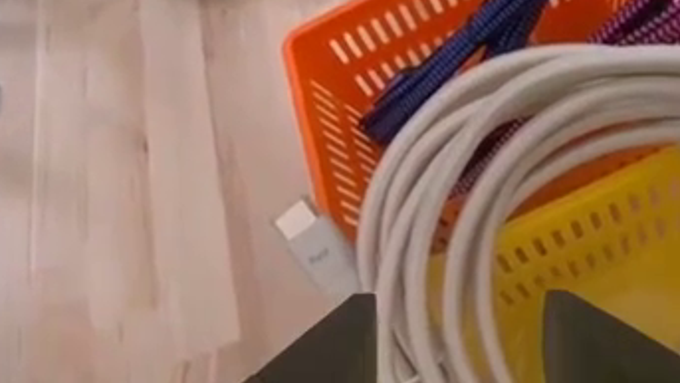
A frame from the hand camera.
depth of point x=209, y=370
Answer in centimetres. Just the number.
31.4
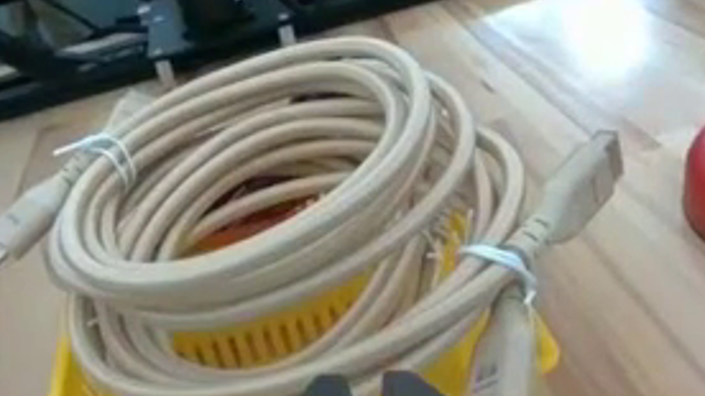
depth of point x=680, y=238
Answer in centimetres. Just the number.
36.3
